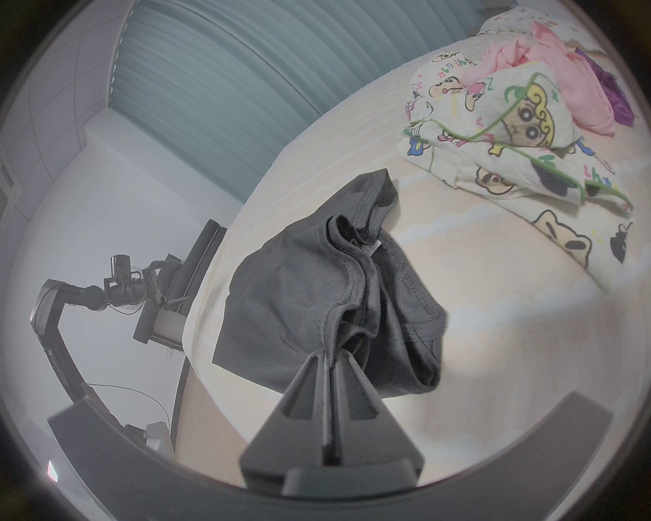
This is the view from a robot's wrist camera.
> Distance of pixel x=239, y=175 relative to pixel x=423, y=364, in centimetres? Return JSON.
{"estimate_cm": 235.3}
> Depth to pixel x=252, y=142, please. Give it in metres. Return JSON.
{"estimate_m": 1.489}
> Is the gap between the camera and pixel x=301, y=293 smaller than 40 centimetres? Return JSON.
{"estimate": true}
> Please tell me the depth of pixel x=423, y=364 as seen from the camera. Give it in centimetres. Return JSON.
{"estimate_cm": 8.7}
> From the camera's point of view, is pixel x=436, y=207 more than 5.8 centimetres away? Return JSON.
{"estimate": true}
